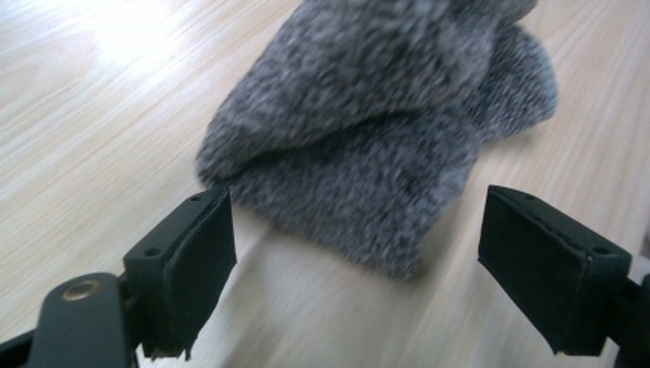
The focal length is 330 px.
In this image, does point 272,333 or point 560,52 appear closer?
point 272,333

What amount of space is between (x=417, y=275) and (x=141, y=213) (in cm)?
10.3

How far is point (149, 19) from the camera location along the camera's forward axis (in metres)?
0.174

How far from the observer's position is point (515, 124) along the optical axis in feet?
0.404

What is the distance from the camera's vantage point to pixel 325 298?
11.1cm

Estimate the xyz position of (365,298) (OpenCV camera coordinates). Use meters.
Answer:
(0.014, 0.039, 0.111)

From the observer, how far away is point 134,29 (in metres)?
0.170

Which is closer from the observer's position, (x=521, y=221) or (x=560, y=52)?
(x=521, y=221)

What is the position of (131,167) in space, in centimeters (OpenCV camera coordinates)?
(-7.7, -0.6, 13.2)

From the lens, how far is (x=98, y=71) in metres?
0.155

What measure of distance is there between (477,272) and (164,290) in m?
0.102

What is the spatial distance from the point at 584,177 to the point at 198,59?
0.182m

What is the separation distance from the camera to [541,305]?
70 millimetres

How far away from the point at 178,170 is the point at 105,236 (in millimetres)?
35

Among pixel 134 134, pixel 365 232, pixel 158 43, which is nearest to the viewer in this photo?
pixel 365 232

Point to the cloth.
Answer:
(384, 144)

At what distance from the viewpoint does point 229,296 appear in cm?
11.0

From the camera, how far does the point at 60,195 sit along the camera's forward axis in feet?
0.411
